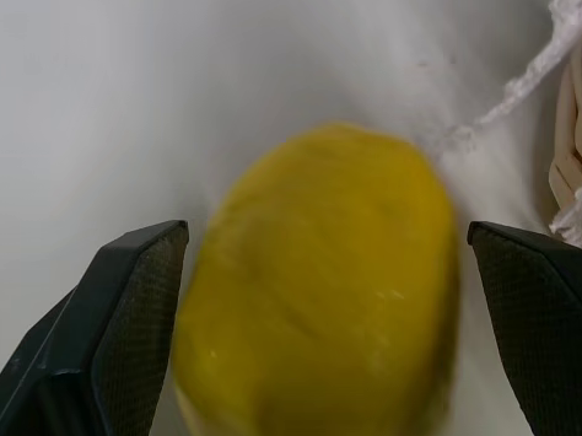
Pixel (x=225, y=388) is how far from the camera?

74mm

Distance, the small yellow toy lemon @ (x=324, y=300) to pixel (x=44, y=348)?

38mm

Would you say pixel (x=402, y=23) is behind pixel (x=186, y=398), depth-wise, from the camera's view?

yes

